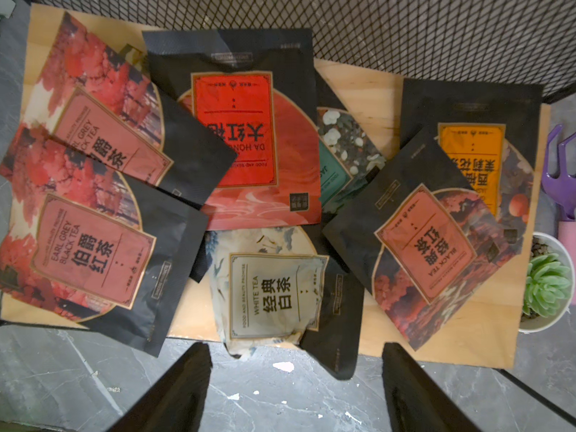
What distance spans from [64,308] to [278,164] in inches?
5.06

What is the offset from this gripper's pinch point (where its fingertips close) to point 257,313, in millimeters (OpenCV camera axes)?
(-17, -7, 22)

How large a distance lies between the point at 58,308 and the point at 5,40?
0.337 metres

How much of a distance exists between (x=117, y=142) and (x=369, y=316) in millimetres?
153

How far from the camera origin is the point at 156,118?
0.113 meters

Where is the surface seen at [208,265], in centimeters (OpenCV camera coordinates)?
(-4.1, 2.4, 12.8)

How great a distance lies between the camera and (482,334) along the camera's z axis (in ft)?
0.468

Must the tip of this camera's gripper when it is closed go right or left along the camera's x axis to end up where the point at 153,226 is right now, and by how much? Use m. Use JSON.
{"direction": "left", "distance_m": 0.066}

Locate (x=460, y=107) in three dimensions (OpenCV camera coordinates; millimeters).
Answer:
(96, -56, 133)

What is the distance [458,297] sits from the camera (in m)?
0.139

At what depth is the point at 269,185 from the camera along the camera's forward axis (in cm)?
12.1

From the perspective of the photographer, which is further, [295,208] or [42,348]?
[42,348]

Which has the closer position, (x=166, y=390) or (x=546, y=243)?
(x=166, y=390)

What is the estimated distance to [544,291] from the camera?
0.217 metres

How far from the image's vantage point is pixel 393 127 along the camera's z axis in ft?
0.447

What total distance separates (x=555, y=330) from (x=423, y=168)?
0.395 meters

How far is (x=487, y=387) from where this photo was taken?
1.056 ft

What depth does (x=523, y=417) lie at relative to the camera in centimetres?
32.7

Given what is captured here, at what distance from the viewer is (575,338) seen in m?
0.329

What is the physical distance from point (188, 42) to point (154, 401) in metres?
0.133

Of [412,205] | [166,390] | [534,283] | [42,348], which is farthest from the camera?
[42,348]

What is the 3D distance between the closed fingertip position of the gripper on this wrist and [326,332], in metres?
0.034

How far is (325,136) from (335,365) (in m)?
0.109

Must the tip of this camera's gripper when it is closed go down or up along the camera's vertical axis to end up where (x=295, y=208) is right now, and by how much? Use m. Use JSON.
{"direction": "up", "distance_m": 0.055}

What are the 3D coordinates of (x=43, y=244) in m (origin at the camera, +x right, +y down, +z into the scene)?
(-0.116, 0.013, 0.118)

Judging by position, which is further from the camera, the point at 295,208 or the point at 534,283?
the point at 534,283

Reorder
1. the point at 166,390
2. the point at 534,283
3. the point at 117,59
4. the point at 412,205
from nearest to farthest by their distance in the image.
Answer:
1. the point at 166,390
2. the point at 117,59
3. the point at 412,205
4. the point at 534,283
